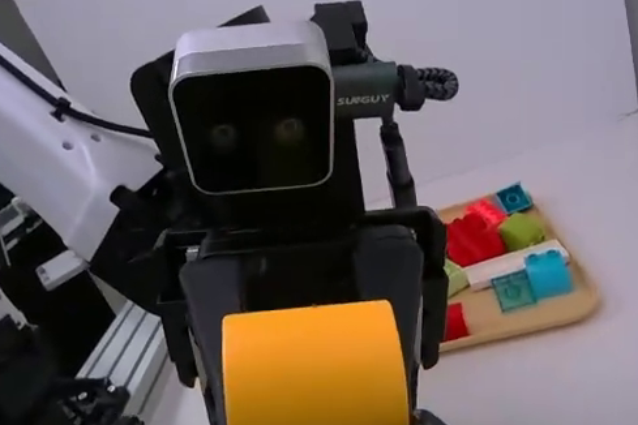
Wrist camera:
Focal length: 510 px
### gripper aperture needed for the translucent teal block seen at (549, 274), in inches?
1.4 inches or so.

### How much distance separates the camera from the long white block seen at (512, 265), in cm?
It's about 51.4 centimeters away.

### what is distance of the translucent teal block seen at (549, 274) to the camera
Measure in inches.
The translucent teal block seen at (549, 274) sits about 18.6 inches away.

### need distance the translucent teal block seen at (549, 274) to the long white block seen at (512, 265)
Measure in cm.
Around 4.6 centimeters, point to point.

